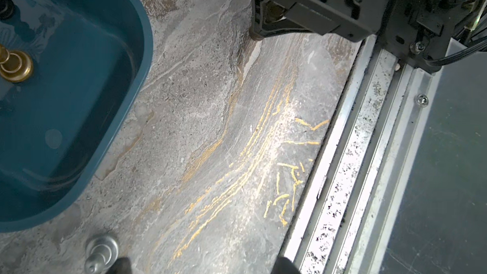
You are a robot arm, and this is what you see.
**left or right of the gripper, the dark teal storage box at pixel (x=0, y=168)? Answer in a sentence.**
From the hand's current position, the dark teal storage box at pixel (x=0, y=168) is to the left.

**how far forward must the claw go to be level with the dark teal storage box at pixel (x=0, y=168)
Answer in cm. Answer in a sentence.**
The gripper's remaining advance to be level with the dark teal storage box at pixel (x=0, y=168) is 10.6 centimetres.

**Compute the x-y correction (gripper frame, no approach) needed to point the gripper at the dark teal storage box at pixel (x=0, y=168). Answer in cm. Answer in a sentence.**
To center the dark teal storage box at pixel (x=0, y=168) on the tool axis, the gripper moves 15.7 centimetres to the left and 3.6 centimetres down.

